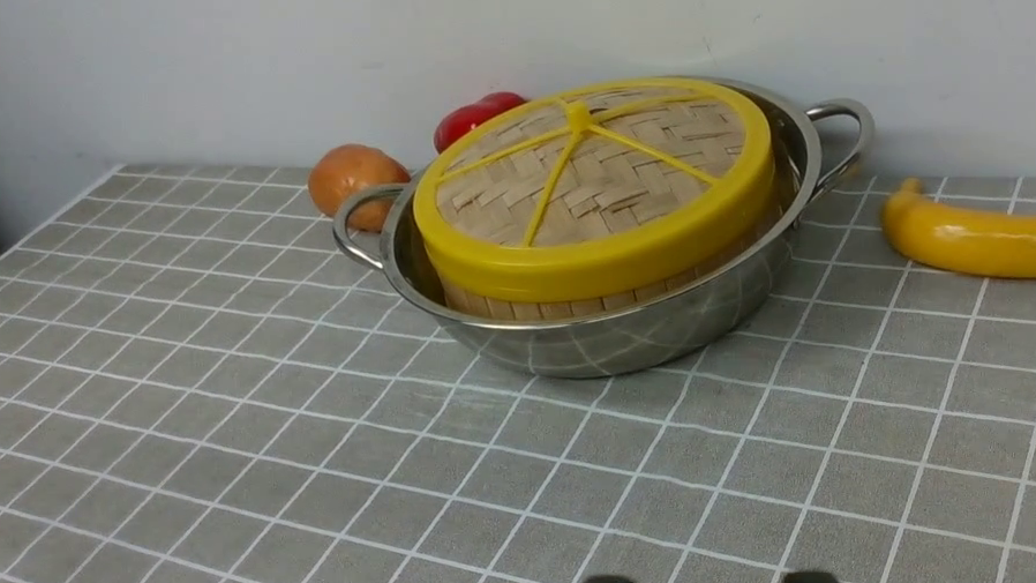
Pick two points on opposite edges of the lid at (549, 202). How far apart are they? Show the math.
True size ≈ 21.1 cm
Opposite edges: (419, 232), (770, 152)
Size in the image = √((770 − 419)² + (232 − 152)²) = 360 px
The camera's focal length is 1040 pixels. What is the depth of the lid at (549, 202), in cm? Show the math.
Distance from the camera = focal length × true size ÷ size in the image = 1040 × 21.1 ÷ 360 = 61.0 cm
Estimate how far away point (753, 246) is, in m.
0.567
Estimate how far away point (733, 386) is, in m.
0.594
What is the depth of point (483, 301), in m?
0.595
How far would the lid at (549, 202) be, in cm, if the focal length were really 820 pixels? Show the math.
Distance from the camera = focal length × true size ÷ size in the image = 820 × 21.1 ÷ 360 = 48.1 cm
